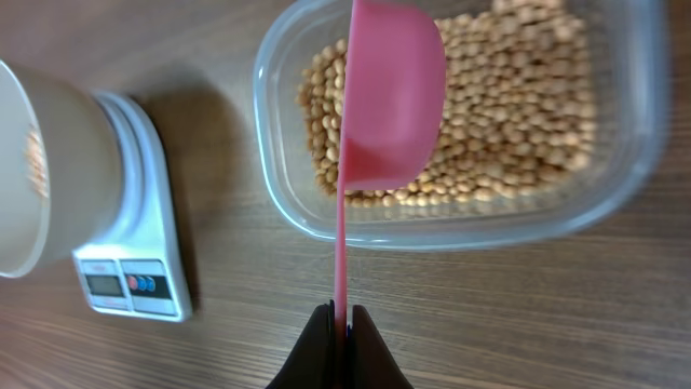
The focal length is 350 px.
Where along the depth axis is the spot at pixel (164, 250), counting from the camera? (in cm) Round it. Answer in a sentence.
From the look of it, the spot at pixel (164, 250) is 30 centimeters from the camera.
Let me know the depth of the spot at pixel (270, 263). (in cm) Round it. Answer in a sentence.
From where the picture was taken, the spot at pixel (270, 263) is about 28 centimeters away.
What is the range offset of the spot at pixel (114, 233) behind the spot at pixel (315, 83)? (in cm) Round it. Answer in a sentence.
Relative to the camera, the spot at pixel (114, 233) is deeper than the spot at pixel (315, 83) by 11 centimeters.
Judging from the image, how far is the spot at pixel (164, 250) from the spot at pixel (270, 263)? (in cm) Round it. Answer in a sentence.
Going straight from the spot at pixel (164, 250) to the spot at pixel (270, 263) covers 10 centimeters.
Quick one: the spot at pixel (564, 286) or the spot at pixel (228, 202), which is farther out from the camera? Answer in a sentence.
As for the spot at pixel (228, 202) and the spot at pixel (564, 286), the farther away is the spot at pixel (228, 202).
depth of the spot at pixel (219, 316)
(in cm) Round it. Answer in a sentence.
The spot at pixel (219, 316) appears at a camera distance of 31 centimeters.
